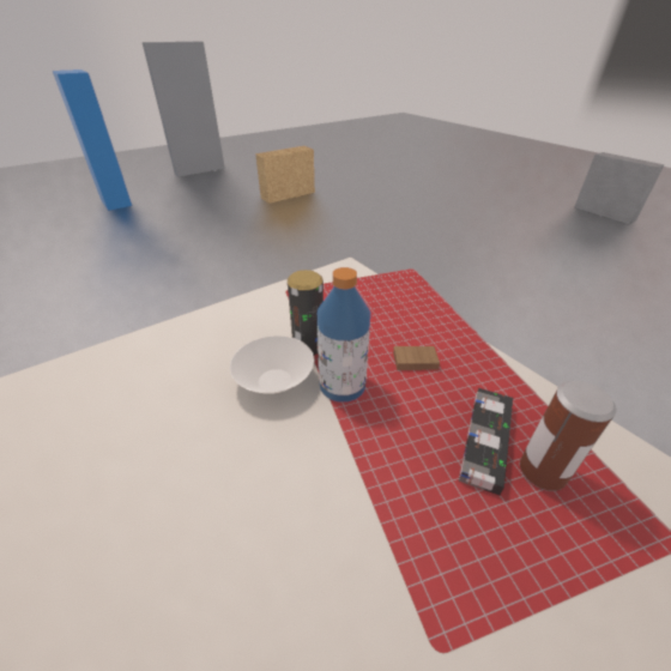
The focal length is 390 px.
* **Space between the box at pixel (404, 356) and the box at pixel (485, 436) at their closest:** 2.7 inches
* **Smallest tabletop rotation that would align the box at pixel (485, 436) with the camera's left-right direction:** 67°
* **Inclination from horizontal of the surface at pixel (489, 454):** 0°
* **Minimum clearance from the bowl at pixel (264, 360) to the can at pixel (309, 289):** 0.2 inches
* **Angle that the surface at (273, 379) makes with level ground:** 0°
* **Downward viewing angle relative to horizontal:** 39°
